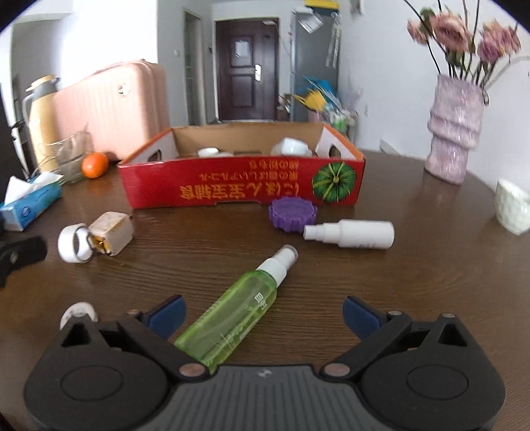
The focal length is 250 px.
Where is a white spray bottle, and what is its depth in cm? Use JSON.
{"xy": [350, 233], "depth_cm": 23.9}
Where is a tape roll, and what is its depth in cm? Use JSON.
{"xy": [74, 244], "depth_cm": 20.7}
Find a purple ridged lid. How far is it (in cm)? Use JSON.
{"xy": [292, 215], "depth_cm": 26.7}
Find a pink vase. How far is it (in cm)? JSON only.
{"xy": [454, 129], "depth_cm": 36.5}
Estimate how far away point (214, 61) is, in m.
3.622
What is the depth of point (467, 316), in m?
0.171
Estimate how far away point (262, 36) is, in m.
3.309
